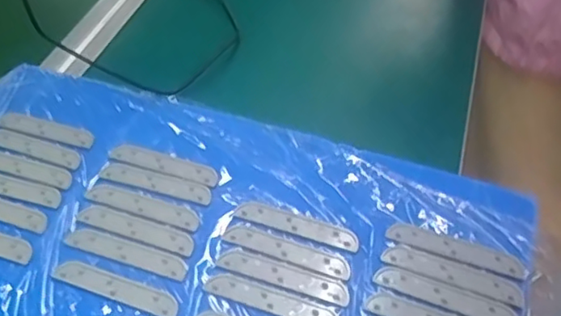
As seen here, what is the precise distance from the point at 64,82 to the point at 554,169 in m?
0.608

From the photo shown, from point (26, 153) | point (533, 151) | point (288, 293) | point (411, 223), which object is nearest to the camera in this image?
point (288, 293)

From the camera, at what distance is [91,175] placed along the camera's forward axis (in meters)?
0.397

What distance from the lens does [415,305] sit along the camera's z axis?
33.0 centimetres

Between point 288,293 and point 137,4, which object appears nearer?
point 288,293

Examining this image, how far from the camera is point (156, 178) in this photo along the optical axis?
39.5 centimetres

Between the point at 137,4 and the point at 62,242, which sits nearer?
the point at 62,242

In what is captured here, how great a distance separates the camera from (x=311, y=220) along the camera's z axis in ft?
1.220

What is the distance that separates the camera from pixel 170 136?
0.419 meters

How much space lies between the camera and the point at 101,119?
437 millimetres

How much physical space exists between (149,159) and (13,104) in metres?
0.124

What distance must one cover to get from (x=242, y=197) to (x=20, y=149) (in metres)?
0.163

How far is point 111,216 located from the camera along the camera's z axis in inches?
14.71

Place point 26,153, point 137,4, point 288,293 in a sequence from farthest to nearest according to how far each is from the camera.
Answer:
point 137,4 → point 26,153 → point 288,293

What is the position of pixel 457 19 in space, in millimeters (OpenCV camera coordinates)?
(168, -131, 587)

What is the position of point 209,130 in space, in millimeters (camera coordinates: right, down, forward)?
(-50, -19, 427)

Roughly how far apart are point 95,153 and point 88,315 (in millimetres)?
126

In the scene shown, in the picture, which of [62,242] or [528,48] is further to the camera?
[528,48]

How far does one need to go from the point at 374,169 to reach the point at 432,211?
46 millimetres

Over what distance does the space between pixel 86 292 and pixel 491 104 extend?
0.539 metres

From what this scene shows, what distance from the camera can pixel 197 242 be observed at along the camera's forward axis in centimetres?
36.0

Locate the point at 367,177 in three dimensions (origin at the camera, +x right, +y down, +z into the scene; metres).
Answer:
(0.056, 0.013, 0.390)
